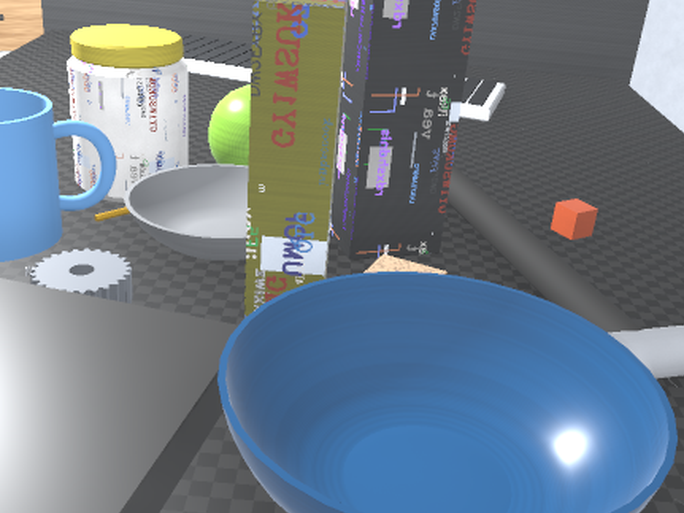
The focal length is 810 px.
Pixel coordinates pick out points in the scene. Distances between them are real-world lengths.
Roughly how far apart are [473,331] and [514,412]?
0.04 m

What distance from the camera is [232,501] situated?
33.3cm

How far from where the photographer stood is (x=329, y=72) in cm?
36.0

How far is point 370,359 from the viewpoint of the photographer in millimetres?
396

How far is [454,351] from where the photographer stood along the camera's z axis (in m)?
0.40

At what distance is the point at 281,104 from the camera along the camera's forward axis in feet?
1.20

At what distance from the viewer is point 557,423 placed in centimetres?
36.6

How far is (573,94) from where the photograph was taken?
3.302ft

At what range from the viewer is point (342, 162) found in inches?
21.24

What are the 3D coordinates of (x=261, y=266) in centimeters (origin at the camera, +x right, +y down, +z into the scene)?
(-4.0, 0.5, 40.3)

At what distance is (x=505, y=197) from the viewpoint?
668 mm

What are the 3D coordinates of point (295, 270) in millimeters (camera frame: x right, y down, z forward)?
(-23, 7, 404)

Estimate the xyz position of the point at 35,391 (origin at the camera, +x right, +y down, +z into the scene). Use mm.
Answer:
(-129, 57, 344)
